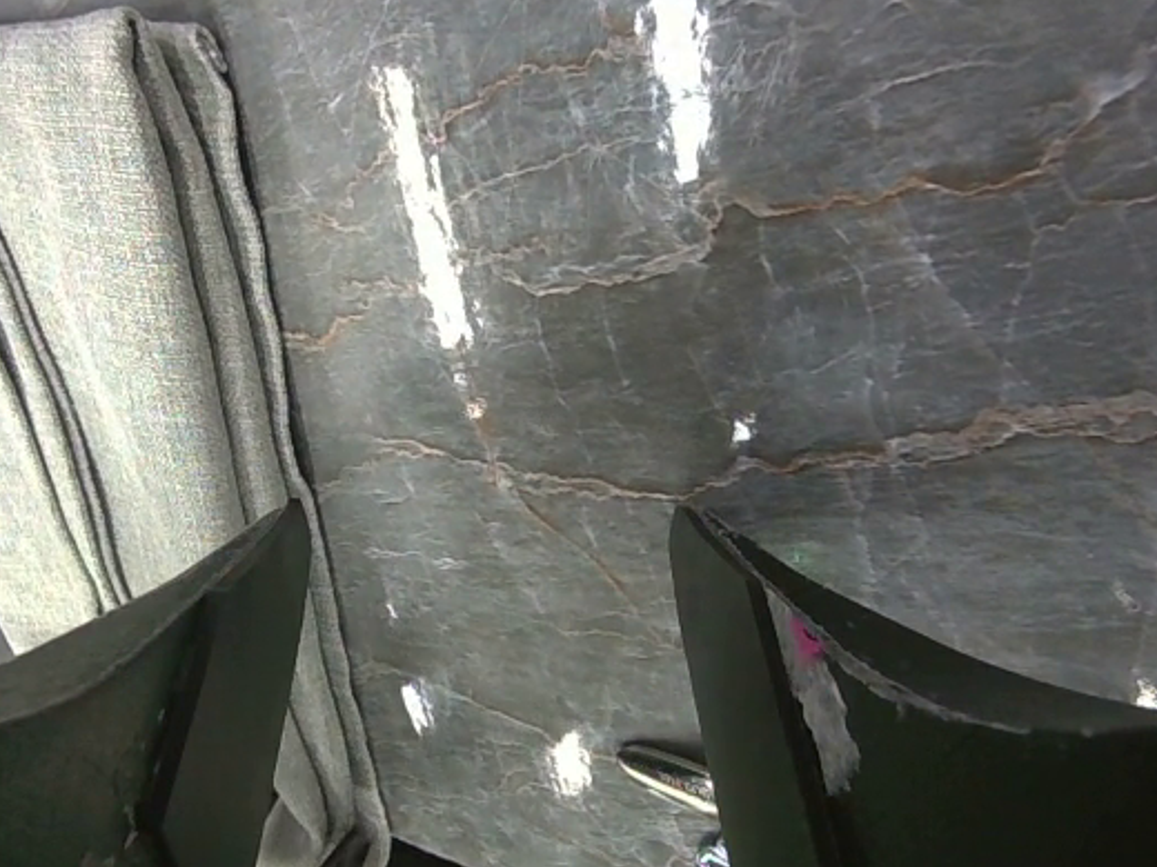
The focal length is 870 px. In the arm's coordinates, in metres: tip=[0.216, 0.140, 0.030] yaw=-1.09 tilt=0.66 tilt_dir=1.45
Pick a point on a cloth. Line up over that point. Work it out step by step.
Cloth: at (27, 232)
Where the gripper would land: (548, 471)
Gap right in the image ≈ -0.125 m
Gap up in the image ≈ 0.031 m
Image right, in the arm's axes = (cos(yaw), sin(yaw)) = (cos(-1.09), sin(-1.09)) = (0.462, -0.887)
Image up, in the arm's axes = (-sin(yaw), cos(yaw)) = (0.887, 0.462)
Move = gap right · image right + gap up · image up = -0.125 · (0.462, -0.887) + 0.031 · (0.887, 0.462) = (-0.030, 0.125) m
Goal = tip + move = (0.216, 0.140) + (-0.030, 0.125) = (0.186, 0.265) m
Length of the move = √((-0.030)² + 0.125²) = 0.129 m
Lined up before moving (within 0.02 m)? 0.129 ≥ 0.02, so no
